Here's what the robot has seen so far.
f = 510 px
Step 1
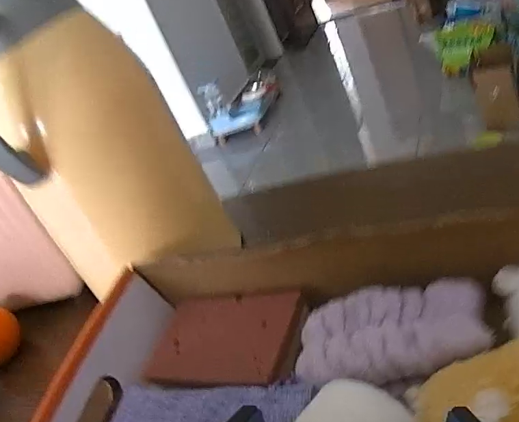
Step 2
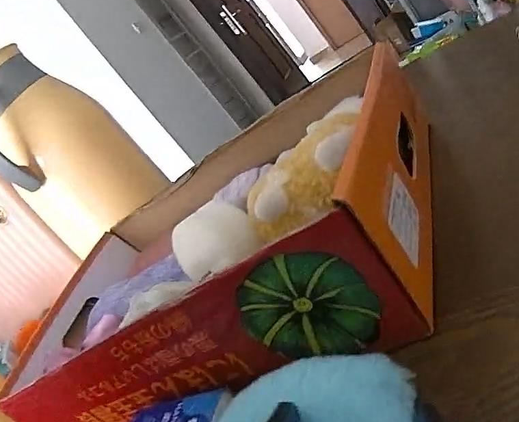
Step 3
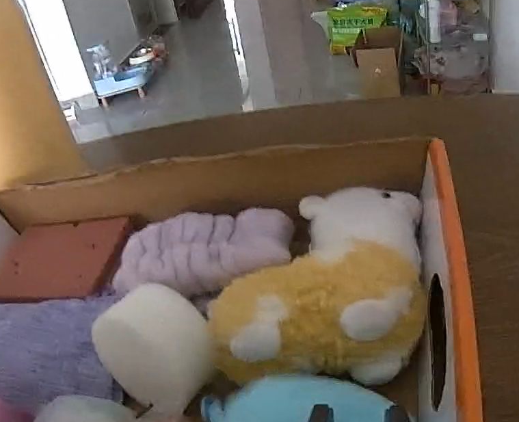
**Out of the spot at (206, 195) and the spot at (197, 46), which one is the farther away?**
I'd go with the spot at (197, 46).

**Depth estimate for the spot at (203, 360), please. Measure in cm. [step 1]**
The camera is 30.2 centimeters from the spot at (203, 360).

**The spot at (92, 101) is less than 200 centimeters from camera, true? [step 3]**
Nope.

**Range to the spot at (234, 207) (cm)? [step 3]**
31.1 centimeters or so.

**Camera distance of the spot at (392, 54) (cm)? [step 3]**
I'd say 184.7 centimeters.

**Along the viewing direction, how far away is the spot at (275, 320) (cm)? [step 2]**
20.2 centimeters.

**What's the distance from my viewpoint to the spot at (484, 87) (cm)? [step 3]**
Approximately 180.8 centimeters.

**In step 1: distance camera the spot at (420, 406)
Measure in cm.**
19.8 centimeters, roughly.

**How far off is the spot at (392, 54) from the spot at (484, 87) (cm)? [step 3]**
Approximately 37.7 centimeters.

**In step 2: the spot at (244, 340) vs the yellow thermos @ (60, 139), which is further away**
Farther: the yellow thermos @ (60, 139)

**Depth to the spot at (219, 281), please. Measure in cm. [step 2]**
About 19.6 centimeters.

